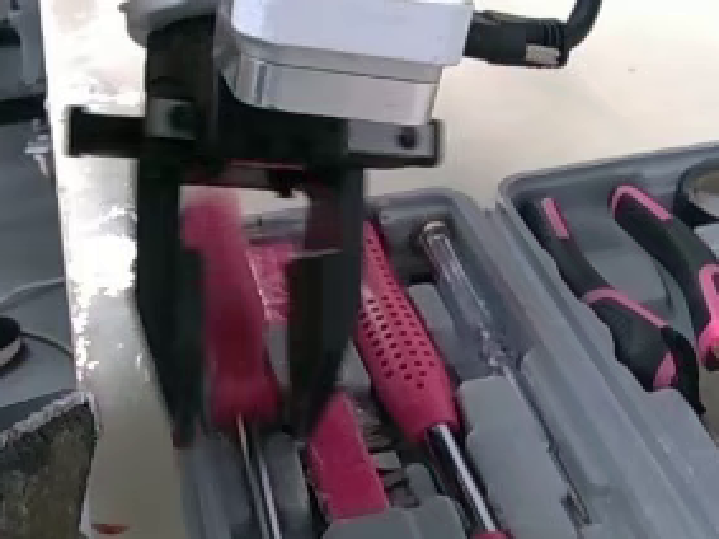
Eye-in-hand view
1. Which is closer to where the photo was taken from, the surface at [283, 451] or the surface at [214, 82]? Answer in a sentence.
Of the surface at [214, 82] and the surface at [283, 451], the one nearer the lens is the surface at [214, 82].
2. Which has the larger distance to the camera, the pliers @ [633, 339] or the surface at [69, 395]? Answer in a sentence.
Measured from the camera, the farther of the pliers @ [633, 339] and the surface at [69, 395] is the pliers @ [633, 339].
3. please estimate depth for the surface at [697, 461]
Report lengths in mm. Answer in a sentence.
The surface at [697, 461] has a depth from the camera of 265 millimeters.
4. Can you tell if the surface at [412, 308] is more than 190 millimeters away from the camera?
yep
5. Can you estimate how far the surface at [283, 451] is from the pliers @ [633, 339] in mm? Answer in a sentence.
Measured in 3D, the distance from the pliers @ [633, 339] to the surface at [283, 451] is 112 millimeters.
